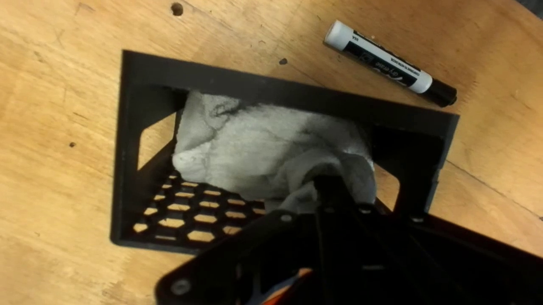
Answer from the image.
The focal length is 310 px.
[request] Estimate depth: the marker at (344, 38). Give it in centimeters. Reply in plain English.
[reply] Seen from the camera, the marker at (344, 38) lies at a depth of 23.6 centimeters.
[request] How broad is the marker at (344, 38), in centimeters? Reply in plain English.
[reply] Side to side, the width of the marker at (344, 38) is about 1.6 centimeters.
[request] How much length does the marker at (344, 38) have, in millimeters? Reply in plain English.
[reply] The true length of the marker at (344, 38), not its pixel size, is 120 millimeters.
